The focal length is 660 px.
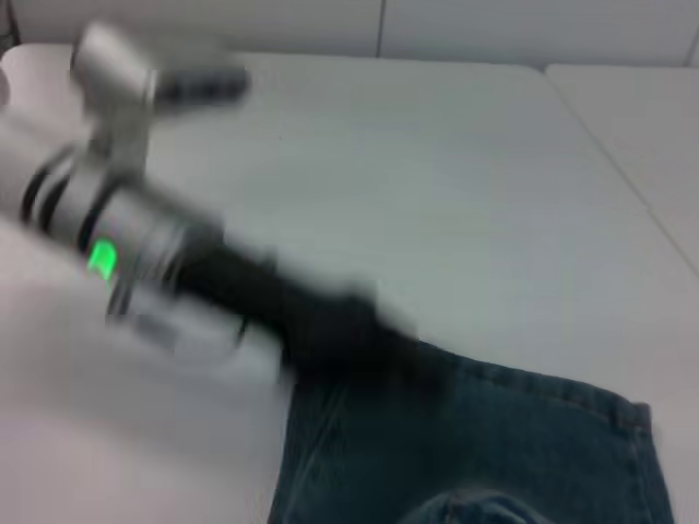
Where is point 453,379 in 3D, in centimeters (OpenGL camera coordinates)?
(6.1, -7.2, -41.4)

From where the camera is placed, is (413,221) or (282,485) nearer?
(282,485)

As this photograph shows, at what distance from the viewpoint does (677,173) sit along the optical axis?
2.091 feet

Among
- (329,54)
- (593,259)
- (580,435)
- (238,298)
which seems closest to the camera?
(238,298)

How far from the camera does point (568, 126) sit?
0.69 meters

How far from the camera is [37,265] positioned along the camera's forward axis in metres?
0.46

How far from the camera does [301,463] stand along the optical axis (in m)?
0.36

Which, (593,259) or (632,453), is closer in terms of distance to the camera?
(632,453)

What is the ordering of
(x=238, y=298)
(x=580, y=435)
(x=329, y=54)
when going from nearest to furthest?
(x=238, y=298)
(x=580, y=435)
(x=329, y=54)

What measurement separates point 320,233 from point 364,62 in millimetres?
316

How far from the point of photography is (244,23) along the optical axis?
721 millimetres

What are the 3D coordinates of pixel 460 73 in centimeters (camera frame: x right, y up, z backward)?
(11.9, 21.8, -75.9)

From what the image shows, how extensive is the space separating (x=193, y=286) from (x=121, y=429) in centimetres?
11.0

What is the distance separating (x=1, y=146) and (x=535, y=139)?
1.622ft

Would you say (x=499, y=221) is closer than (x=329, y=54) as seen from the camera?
Yes

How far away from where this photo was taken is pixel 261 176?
56.9 cm

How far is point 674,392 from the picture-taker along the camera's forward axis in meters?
0.43

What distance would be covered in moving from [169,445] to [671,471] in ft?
0.94

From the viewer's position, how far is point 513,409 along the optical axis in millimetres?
401

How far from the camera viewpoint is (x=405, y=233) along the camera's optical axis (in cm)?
53.0

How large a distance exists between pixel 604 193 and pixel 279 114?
316 mm

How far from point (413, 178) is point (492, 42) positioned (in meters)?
0.27

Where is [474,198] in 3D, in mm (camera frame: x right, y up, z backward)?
(103, 58, -577)
